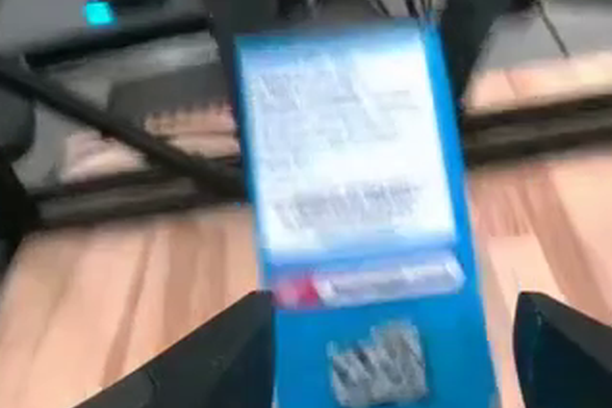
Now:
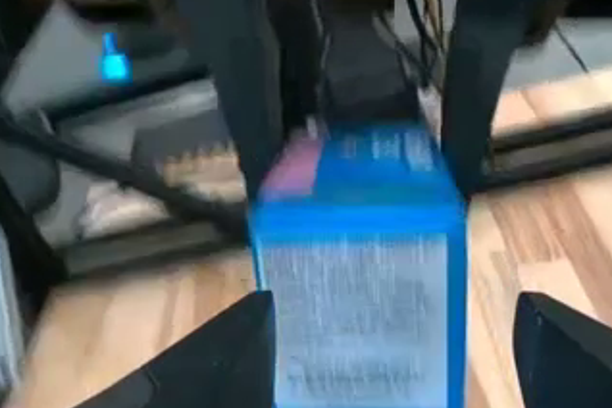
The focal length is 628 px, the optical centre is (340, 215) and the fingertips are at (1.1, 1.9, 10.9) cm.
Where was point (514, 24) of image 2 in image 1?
out of view
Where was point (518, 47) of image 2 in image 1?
[505, 13]
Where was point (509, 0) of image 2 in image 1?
out of view
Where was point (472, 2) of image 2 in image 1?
out of view
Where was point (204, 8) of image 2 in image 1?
out of view
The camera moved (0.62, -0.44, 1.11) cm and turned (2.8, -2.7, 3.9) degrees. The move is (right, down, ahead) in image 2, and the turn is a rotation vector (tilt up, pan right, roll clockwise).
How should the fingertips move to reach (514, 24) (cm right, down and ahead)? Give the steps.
In image 1: out of view, so can't triangulate
Depth by eye ≈ 15.4 cm
Right of the camera = (x - centre x) · depth / focal length = (514 - 340) · 15.4 / 628 = 4.3 cm
Down from the camera = (y - centre y) · depth / focal length = (24 - 215) · 15.4 / 628 = -4.7 cm
From the fingertips = (right, down, depth) - fingertips = (4.3, -4.7, 15.4) - (1.1, 1.9, 10.9) = (3.2, -6.6, 4.5) cm
Between the fingers? no
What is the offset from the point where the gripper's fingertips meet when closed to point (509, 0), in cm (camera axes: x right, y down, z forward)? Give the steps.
In image 1: out of view, so can't triangulate
Depth by eye ≈ 15.2 cm
Right of the camera = (x - centre x) · depth / focal length = (509 - 340) · 15.2 / 628 = 4.1 cm
Down from the camera = (y - centre y) · depth / focal length = (0 - 215) · 15.2 / 628 = -5.2 cm
From the fingertips = (right, down, depth) - fingertips = (4.1, -5.2, 15.2) - (1.1, 1.9, 10.9) = (3.0, -7.1, 4.3) cm
Between the fingers? no
